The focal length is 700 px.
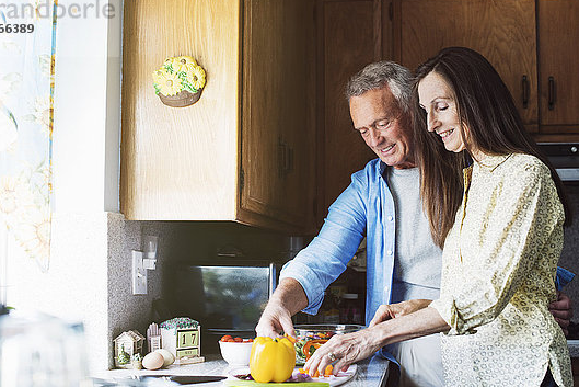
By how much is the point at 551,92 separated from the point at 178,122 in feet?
5.39

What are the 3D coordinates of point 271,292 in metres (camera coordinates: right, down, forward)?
(-0.05, 0.29, 2.05)

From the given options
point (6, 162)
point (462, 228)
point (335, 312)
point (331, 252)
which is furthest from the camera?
point (335, 312)

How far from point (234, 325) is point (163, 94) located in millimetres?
708

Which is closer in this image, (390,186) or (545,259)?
(545,259)

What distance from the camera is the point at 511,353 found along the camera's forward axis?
1443 millimetres

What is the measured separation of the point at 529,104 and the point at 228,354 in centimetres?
169

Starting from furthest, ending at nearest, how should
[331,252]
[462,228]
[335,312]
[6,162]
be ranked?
1. [335,312]
2. [331,252]
3. [462,228]
4. [6,162]

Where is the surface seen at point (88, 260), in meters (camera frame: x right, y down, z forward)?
(-0.50, 0.16, 1.73)

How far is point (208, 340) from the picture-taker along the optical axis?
207 centimetres

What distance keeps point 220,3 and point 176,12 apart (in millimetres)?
120

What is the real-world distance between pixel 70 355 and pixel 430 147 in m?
1.58

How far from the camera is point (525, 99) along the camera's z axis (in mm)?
2782

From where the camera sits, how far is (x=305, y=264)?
6.57 feet

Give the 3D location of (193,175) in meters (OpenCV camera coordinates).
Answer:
(-0.25, -0.04, 1.80)

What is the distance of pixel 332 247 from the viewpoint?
207cm

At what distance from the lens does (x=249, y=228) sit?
2631 mm

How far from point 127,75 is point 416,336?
1.00m

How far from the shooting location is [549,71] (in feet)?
9.16

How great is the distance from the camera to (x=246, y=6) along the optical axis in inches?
74.4

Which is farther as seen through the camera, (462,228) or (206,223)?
(206,223)

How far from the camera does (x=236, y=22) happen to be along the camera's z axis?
5.90 ft

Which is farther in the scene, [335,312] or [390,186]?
[335,312]
